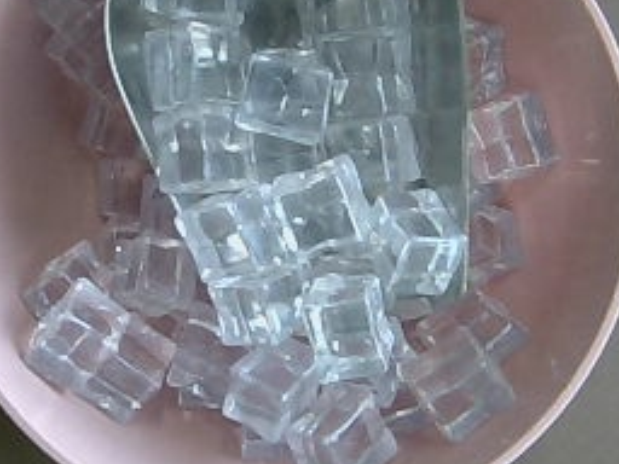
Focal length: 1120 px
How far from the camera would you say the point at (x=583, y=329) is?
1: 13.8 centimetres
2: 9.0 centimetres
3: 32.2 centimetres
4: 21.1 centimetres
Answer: 3
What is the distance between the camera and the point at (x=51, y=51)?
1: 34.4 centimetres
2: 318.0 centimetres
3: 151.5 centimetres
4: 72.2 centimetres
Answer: 1
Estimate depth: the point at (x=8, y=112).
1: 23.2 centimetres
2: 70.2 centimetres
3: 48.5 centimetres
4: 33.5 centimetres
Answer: 4
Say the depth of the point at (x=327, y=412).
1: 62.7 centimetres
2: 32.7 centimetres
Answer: 2
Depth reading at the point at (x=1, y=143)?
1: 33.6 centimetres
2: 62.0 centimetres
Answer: 1
